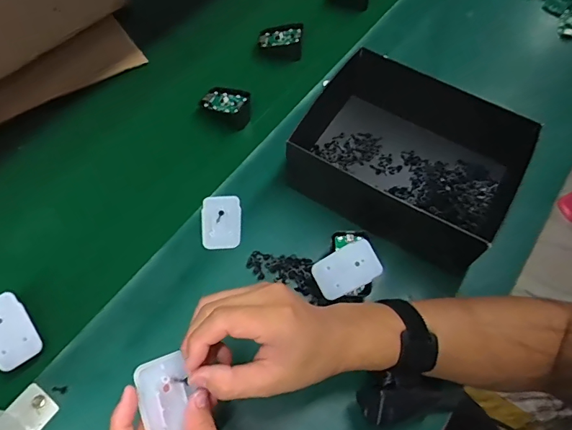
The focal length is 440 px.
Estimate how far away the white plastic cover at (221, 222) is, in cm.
51.2
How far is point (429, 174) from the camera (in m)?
0.481
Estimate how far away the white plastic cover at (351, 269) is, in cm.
46.3
